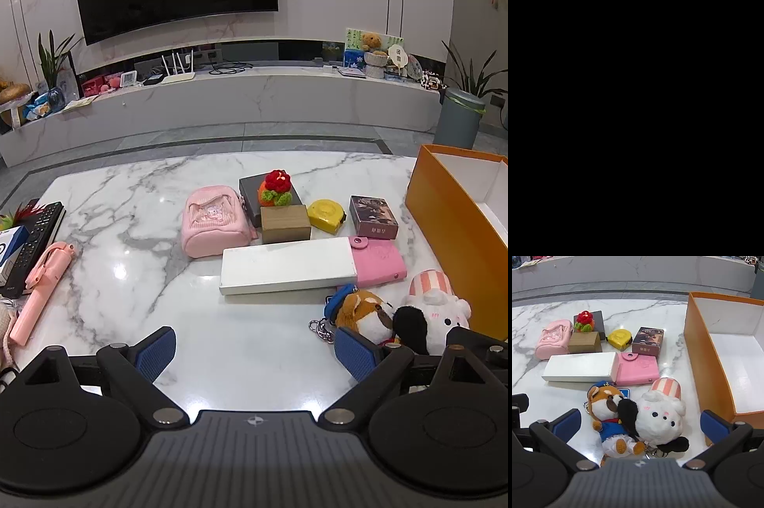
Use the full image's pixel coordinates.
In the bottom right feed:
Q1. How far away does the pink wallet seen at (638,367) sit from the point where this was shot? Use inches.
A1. 14.2 in.

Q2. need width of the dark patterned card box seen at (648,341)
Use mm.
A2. 59 mm.

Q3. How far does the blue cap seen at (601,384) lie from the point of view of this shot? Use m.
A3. 0.300 m.

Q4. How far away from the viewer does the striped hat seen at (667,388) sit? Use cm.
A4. 27.8 cm.

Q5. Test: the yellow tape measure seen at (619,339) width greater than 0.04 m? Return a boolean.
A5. True

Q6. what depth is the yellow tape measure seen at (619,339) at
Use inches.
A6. 16.4 in.

